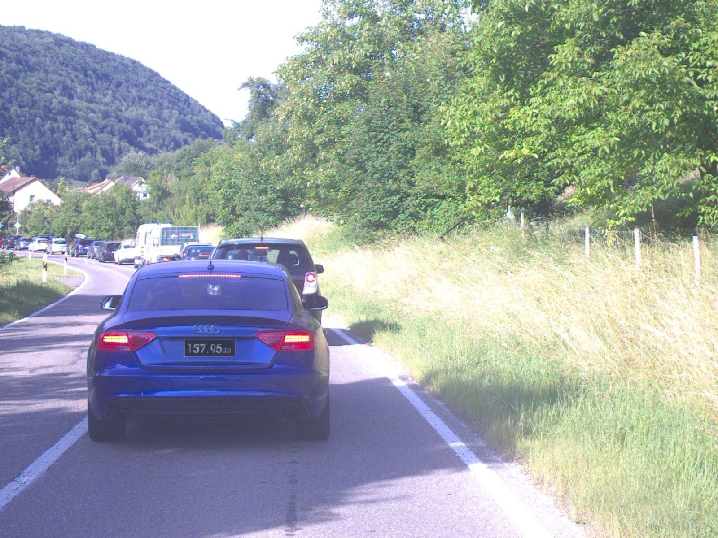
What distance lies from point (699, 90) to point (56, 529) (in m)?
21.2

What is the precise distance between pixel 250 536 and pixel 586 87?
21309 mm

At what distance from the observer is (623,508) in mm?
8429

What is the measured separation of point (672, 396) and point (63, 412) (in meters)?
5.43

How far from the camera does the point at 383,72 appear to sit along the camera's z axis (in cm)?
6558

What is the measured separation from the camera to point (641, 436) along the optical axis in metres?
11.1

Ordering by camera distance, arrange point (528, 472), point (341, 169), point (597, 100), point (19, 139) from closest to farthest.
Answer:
point (528, 472), point (597, 100), point (19, 139), point (341, 169)

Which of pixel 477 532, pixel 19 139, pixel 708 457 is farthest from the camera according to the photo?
pixel 19 139

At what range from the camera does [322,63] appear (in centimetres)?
6302

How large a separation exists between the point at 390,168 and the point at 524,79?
2428 centimetres

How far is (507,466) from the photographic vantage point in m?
10.8

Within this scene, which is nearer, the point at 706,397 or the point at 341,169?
the point at 706,397

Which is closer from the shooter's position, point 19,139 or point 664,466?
point 664,466

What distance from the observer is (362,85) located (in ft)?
200

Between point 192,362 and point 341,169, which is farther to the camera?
point 341,169

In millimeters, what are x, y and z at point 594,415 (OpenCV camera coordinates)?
(1850, 1143, 12093)

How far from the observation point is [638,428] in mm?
11294

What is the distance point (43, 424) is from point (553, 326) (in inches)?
313

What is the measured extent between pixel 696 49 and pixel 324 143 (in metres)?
37.6

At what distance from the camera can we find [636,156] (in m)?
27.5

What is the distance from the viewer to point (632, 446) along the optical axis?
10894mm

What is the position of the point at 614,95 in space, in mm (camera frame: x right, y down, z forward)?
(4371, -2958, 26391)

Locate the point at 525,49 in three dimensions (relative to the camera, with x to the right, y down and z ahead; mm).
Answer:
(3257, -4268, 30128)
